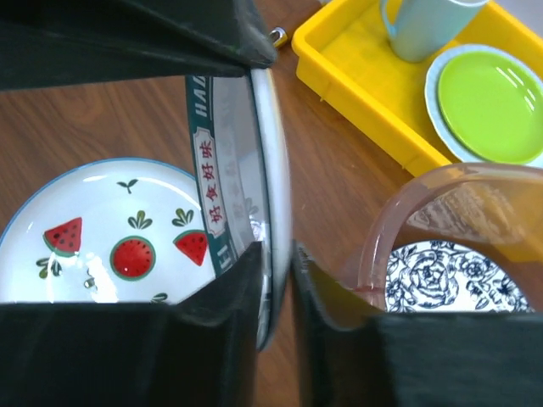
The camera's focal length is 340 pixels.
(1) What distance is the spot at [248, 37] from the camera at?
Solution: 8.1 cm
(2) What is the distance between the spot at [348, 50] and the spot at [248, 37], measured point to point?
Solution: 39.5 cm
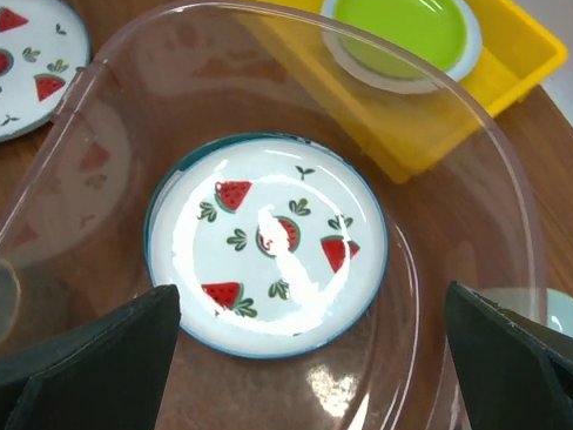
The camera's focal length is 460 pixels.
(3) What distance is the spot at [14, 14] from the camera at?
Solution: 54.4 cm
(4) What is the distance between the spot at [289, 229] and the spot at [551, 26], measured point to point?
Solution: 40.5 cm
